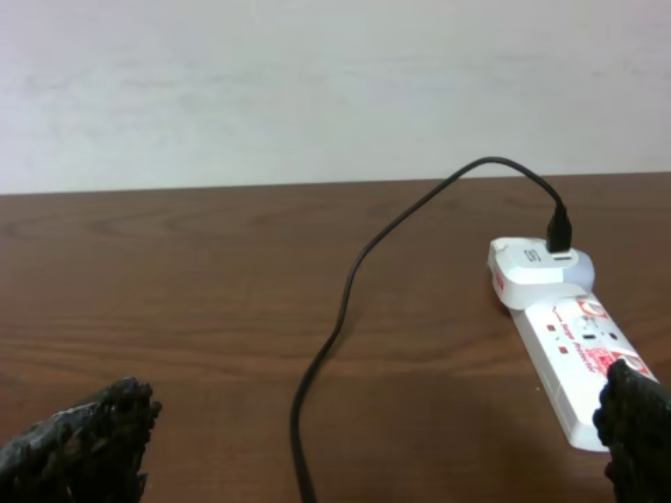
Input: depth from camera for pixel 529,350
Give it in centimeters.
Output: 31.8 cm
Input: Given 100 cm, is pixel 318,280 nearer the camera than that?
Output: yes
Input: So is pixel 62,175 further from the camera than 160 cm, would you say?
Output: no
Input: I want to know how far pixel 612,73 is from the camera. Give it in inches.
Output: 20.7 in
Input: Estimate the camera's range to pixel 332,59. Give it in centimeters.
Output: 53.7 cm
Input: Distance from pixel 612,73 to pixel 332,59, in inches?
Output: 13.4 in
